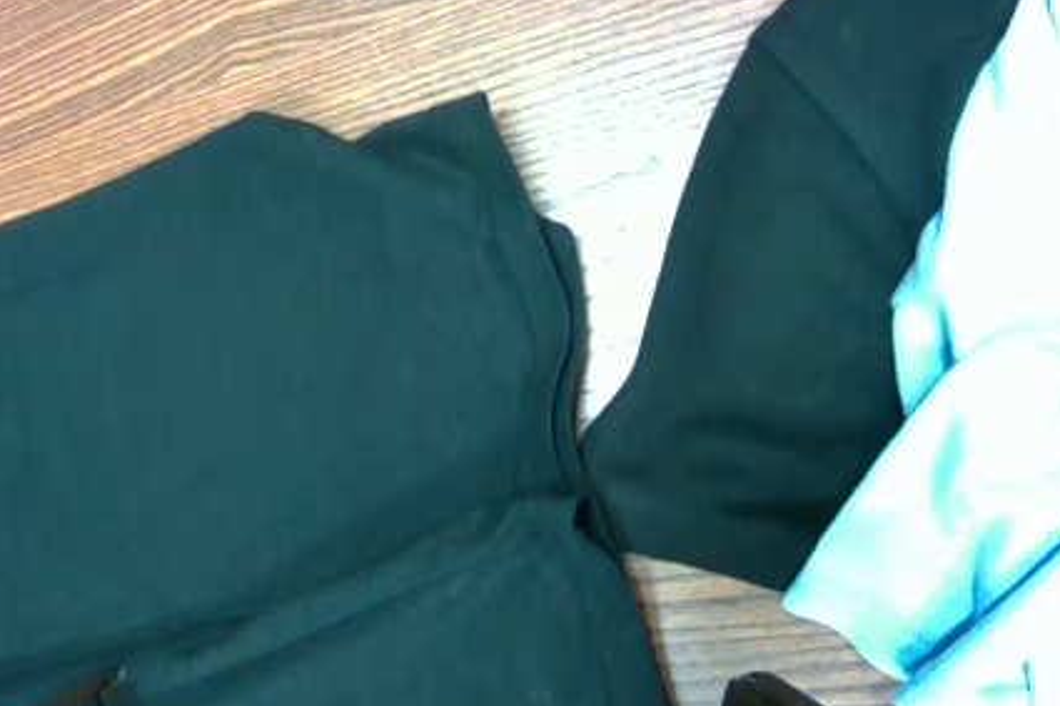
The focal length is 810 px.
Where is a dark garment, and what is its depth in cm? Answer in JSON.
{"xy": [749, 422], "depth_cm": 26.1}
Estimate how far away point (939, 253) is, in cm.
22.9
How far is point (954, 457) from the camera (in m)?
0.23
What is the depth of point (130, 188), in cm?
33.6
